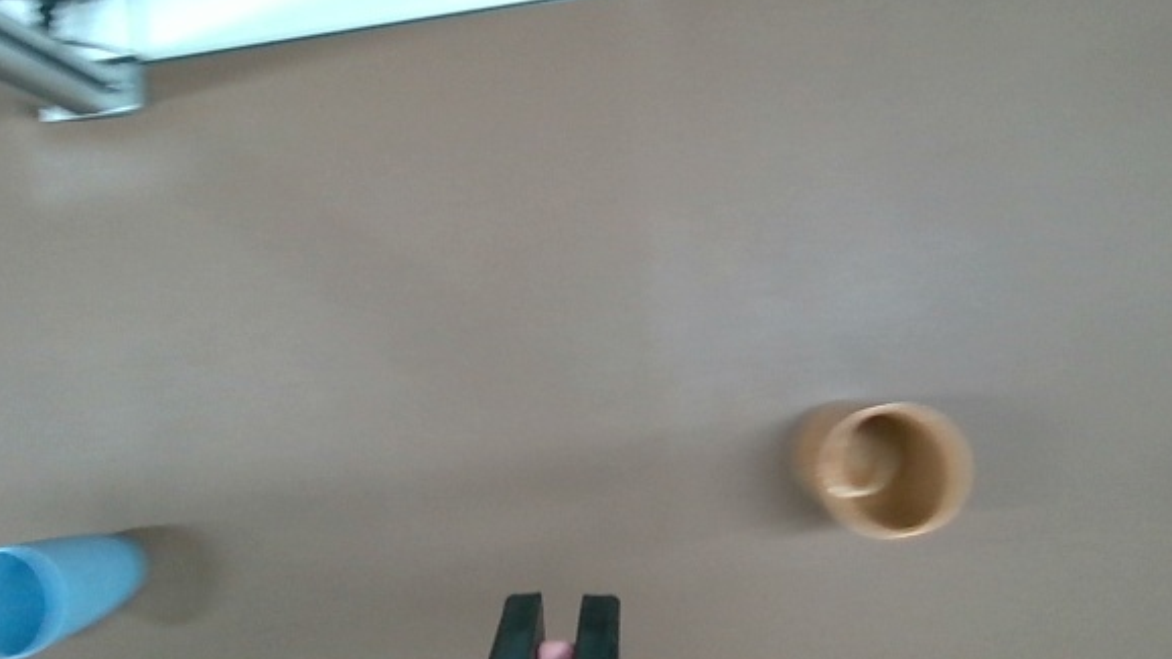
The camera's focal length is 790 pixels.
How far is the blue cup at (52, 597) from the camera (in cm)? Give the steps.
Physical span ≈ 6.8 cm
Opposite edges: (44, 542), (59, 638)
Span in the image = √((59 − 44)² + (638 − 542)²) = 97 px
Depth = focal length × physical span ÷ span in the image = 790 × 6.8 ÷ 97 = 55.4 cm
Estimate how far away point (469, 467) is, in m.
0.62
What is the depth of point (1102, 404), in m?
0.58
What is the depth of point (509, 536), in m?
0.61
